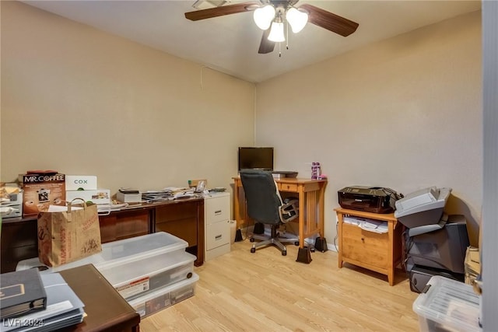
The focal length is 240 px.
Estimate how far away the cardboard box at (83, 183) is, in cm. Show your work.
Edges: (65, 182), (97, 182)
Actual span ≈ 28.4 cm
Span in the image = 97 - 65 = 32 px
Depth = focal length * actual span / span in the image = 240 * 28.4 / 32 = 213.0 cm
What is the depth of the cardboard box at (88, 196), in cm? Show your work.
Edges: (65, 198), (110, 196)
Actual span ≈ 39.2 cm
Span in the image = sqrt((110 - 65)^2 + (198 - 196)^2) = 45 px
Depth = focal length * actual span / span in the image = 240 * 39.2 / 45 = 209.1 cm
